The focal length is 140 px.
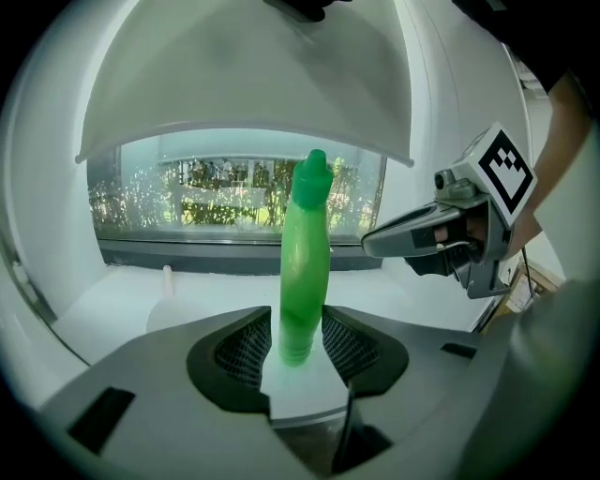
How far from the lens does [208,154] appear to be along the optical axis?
0.332 meters

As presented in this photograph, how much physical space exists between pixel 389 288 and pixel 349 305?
0.497ft

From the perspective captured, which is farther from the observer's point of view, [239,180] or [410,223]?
[239,180]

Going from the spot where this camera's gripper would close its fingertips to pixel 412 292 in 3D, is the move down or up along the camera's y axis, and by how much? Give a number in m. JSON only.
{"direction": "down", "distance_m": 0.093}

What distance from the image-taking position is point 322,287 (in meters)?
0.100

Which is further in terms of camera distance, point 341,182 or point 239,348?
point 341,182

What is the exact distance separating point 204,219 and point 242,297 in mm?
288

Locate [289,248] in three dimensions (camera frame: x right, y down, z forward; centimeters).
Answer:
(-0.8, 0.7, 9.8)

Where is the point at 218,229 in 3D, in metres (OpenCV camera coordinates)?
(-0.258, -0.031, 0.413)

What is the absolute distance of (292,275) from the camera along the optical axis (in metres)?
0.099

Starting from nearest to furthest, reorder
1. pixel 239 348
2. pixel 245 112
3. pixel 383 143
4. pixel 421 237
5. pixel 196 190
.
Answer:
pixel 239 348, pixel 421 237, pixel 245 112, pixel 383 143, pixel 196 190

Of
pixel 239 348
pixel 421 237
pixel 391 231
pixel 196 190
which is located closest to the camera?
pixel 239 348

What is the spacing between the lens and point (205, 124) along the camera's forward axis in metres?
0.201

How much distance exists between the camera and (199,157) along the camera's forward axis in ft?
1.079

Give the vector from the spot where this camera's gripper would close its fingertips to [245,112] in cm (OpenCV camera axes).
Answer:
(-11.8, -30.9, 10.7)

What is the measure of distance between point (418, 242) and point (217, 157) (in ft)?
1.577

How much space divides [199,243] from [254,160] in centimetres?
28.5

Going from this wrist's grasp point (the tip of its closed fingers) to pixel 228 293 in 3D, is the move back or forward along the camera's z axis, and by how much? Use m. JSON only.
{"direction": "forward", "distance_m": 0.159}

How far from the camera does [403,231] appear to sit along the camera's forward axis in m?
0.114

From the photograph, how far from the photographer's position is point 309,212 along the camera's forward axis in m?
0.091

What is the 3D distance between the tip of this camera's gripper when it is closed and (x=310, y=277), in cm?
2.8

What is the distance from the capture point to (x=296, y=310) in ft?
0.337

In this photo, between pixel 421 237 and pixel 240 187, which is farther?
pixel 240 187

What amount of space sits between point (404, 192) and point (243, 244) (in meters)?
0.494

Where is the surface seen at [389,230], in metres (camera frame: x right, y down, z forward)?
(0.092, -0.009, 0.132)

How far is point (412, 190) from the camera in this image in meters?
0.326
